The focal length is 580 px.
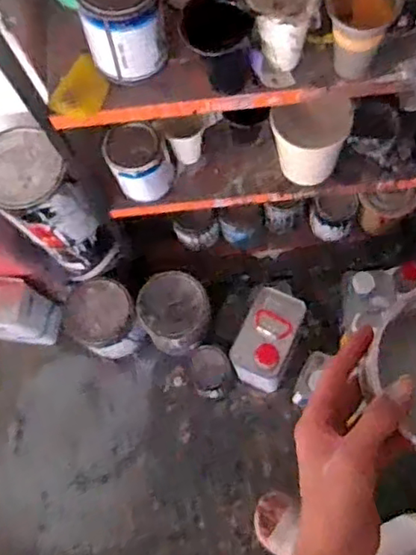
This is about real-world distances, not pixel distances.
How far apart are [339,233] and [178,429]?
614 mm

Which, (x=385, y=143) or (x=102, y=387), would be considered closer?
(x=385, y=143)

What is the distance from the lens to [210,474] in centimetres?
141.0

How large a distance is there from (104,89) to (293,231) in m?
0.677

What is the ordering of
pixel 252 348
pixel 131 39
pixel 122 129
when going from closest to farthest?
pixel 131 39 < pixel 122 129 < pixel 252 348

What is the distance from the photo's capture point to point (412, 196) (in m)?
1.296

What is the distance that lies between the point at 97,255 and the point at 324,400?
957 millimetres

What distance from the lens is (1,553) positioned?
4.572ft

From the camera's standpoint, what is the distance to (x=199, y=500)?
1398 millimetres

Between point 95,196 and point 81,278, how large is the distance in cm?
28.0

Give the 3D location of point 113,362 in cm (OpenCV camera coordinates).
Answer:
(-23.3, 21.1, 146.4)

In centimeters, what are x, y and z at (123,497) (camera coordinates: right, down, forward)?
(-20.2, 53.2, 143.2)

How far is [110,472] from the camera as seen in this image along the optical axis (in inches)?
56.87

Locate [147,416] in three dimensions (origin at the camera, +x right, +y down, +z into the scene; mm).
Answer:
(-147, 343, 1454)

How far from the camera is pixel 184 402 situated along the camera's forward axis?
57.04 inches

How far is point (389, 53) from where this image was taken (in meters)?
0.789

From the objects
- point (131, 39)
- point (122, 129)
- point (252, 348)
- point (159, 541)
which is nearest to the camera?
point (131, 39)

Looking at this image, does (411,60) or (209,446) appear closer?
(411,60)

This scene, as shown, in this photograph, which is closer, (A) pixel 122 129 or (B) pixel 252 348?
(A) pixel 122 129

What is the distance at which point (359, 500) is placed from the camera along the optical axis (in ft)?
1.229

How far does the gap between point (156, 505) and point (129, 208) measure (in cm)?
73.9

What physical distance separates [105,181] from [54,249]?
0.176m

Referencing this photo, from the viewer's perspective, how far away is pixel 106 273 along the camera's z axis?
131.0cm
